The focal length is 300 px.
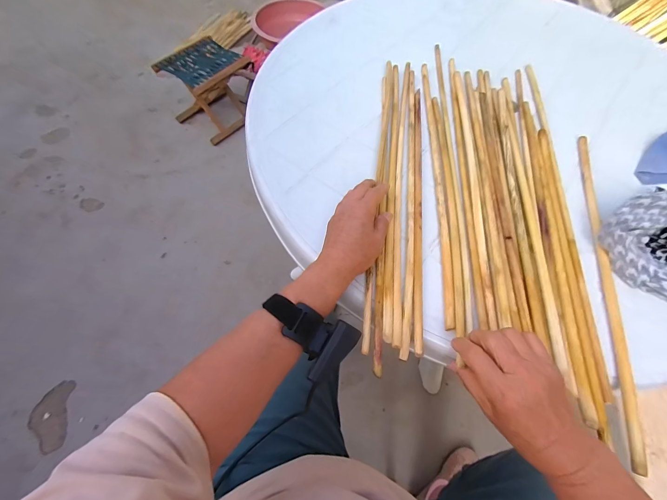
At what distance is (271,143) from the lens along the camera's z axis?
462mm

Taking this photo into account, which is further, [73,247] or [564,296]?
[73,247]

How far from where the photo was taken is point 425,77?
0.54 meters

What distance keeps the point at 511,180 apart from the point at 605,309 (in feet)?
0.65

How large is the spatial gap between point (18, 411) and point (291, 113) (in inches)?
47.08

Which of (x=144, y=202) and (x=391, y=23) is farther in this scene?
(x=144, y=202)

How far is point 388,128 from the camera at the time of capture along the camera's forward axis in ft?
1.56

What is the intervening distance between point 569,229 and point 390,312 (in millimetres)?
281

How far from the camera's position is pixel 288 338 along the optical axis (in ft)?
0.95

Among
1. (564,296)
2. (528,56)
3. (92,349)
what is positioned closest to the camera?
(564,296)

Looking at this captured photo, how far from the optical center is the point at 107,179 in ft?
3.91

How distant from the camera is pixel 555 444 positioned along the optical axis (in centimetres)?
25.1

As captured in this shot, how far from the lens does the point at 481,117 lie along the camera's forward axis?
0.49 m

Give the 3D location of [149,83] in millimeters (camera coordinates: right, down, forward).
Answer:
(-844, -761, 1379)

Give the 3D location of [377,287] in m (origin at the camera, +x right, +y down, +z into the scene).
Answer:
(0.052, 0.045, 0.358)

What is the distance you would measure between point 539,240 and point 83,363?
1.27 m

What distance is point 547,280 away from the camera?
14.27 inches

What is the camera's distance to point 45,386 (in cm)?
93.5

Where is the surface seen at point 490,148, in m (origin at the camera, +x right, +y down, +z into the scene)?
(0.239, -0.153, 0.457)

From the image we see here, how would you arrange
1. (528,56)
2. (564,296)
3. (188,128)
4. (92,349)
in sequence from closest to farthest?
(564,296) → (528,56) → (92,349) → (188,128)

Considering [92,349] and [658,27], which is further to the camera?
[658,27]

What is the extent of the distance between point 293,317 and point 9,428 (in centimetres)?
115.8

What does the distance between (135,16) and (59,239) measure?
1.09 metres
